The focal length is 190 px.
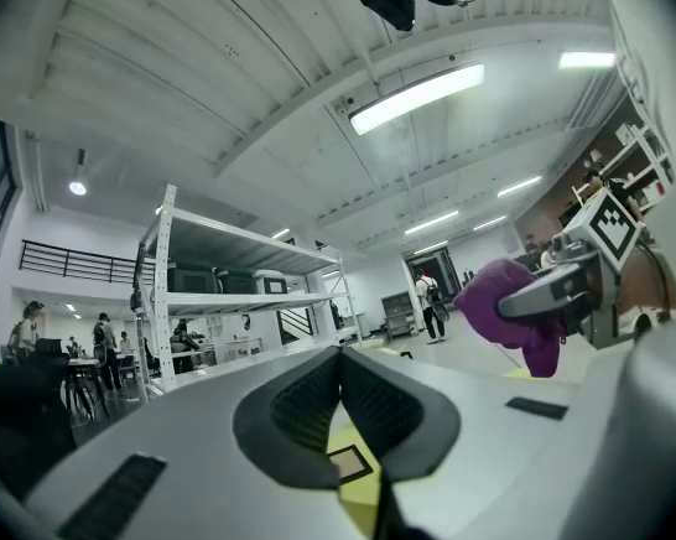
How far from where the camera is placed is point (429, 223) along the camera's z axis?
3662 millimetres

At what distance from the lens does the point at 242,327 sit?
4431mm

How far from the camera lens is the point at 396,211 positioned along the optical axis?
360.8cm

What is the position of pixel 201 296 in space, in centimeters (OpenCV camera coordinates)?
(-62.5, 13.1, 73.9)

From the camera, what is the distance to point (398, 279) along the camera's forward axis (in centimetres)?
527.9

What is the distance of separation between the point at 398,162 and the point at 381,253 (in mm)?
3485

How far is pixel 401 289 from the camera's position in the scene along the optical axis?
5.187 metres

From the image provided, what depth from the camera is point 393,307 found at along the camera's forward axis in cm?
520.5

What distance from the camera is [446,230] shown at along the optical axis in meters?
5.350

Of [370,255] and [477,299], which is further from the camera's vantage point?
[370,255]

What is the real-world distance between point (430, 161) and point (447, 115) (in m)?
0.784

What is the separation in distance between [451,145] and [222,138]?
2.761m

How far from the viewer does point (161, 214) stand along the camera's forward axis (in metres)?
0.640

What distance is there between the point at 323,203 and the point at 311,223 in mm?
441

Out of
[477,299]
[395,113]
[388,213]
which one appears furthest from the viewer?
[388,213]

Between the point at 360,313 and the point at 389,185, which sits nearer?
the point at 389,185

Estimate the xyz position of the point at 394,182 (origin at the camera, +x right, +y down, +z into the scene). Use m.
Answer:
(0.884, -1.348, 2.661)

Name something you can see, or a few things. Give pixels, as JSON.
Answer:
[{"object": "small dark square", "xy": [353, 465]}]
